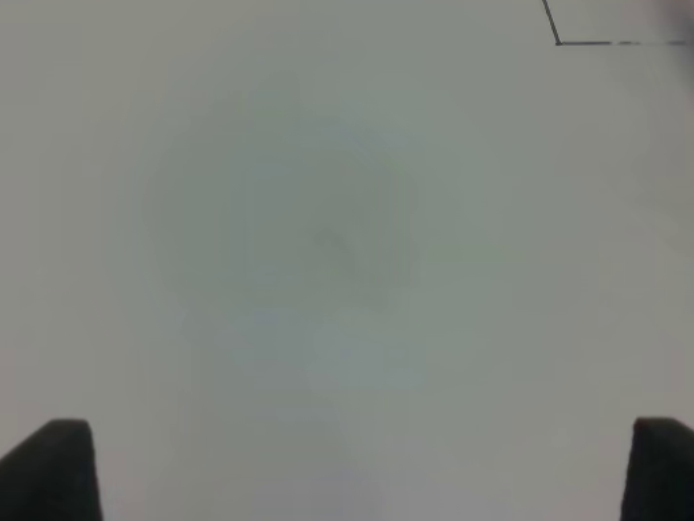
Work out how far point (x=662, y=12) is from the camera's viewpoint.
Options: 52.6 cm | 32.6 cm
52.6 cm
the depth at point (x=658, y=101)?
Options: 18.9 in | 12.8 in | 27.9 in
18.9 in
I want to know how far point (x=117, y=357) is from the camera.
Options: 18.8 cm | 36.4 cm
36.4 cm
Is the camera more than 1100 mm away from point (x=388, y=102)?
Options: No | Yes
No
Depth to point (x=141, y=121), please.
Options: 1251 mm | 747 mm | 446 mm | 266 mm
446 mm
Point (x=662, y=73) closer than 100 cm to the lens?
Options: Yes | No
Yes
